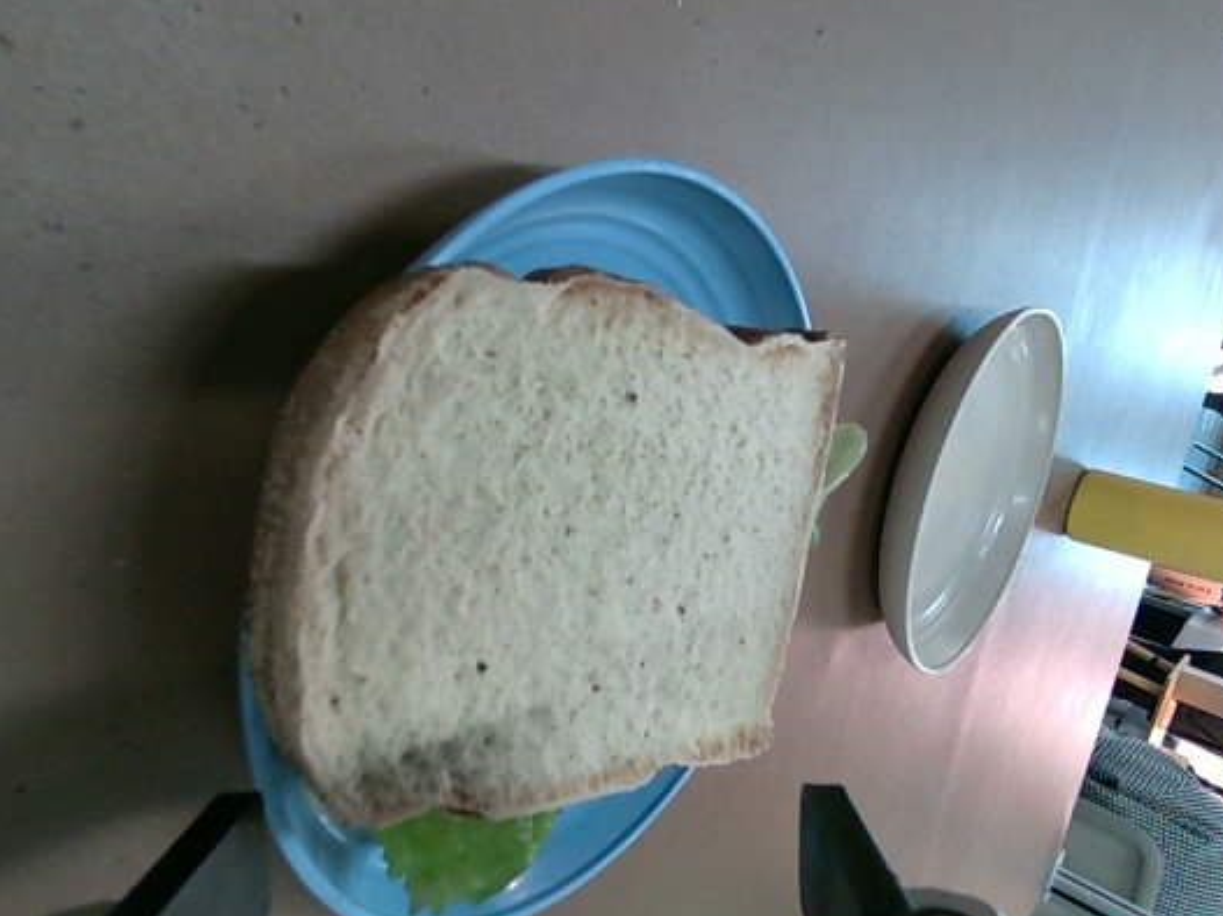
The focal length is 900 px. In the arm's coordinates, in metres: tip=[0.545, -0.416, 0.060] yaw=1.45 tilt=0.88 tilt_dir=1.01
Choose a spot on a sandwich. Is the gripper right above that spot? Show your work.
Sandwich: at (542, 552)
Where the gripper would land: (500, 781)
Offset right in the picture ≈ 0.017 m
Offset up in the picture ≈ 0.041 m
Picture right, in the arm's axes = (cos(yaw), sin(yaw)) = (cos(1.45), sin(1.45)) = (0.121, 0.993)
Picture up, in the arm's axes = (-sin(yaw), cos(yaw)) = (-0.993, 0.121)
Move = offset right · picture right + offset up · picture up = 0.017 · (0.121, 0.993) + 0.041 · (-0.993, 0.121) = (-0.039, 0.022) m
New position = tip + move = (0.545, -0.416) + (-0.039, 0.022) = (0.506, -0.394) m
Distance to move = √((-0.039)² + 0.022²) = 0.045 m
Lined up (within 0.02 m)? 0.045 ≥ 0.02, so no
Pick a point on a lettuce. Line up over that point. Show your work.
Lettuce: at (461, 854)
Where the gripper would land: (500, 781)
Offset right in the picture ≈ -0.002 m
Offset up in the picture ≈ -0.026 m
Picture right, in the arm's axes = (cos(yaw), sin(yaw)) = (cos(1.45), sin(1.45)) = (0.121, 0.993)
Picture up, in the arm's axes = (-sin(yaw), cos(yaw)) = (-0.993, 0.121)
Move = offset right · picture right + offset up · picture up = -0.002 · (0.121, 0.993) + (-0.026) · (-0.993, 0.121) = (0.026, -0.005) m
New position = tip + move = (0.545, -0.416) + (0.026, -0.005) = (0.571, -0.421) m
Distance to move = √(0.026² + (-0.005)²) = 0.026 m
Lined up before moving (within 0.02 m)? 0.026 ≥ 0.02, so no
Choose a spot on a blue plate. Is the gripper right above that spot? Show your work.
Blue plate: at (635, 215)
Where the gripper would land: (500, 781)
Offset right in the picture ≈ 0.091 m
Offset up in the picture ≈ 0.090 m
Picture right, in the arm's axes = (cos(yaw), sin(yaw)) = (cos(1.45), sin(1.45)) = (0.121, 0.993)
Picture up, in the arm's axes = (-sin(yaw), cos(yaw)) = (-0.993, 0.121)
Move = offset right · picture right + offset up · picture up = 0.091 · (0.121, 0.993) + 0.090 · (-0.993, 0.121) = (-0.078, 0.101) m
New position = tip + move = (0.545, -0.416) + (-0.078, 0.101) = (0.467, -0.315) m
Distance to move = √((-0.078)² + 0.101²) = 0.128 m
Lined up (within 0.02 m)? 0.128 ≥ 0.02, so no
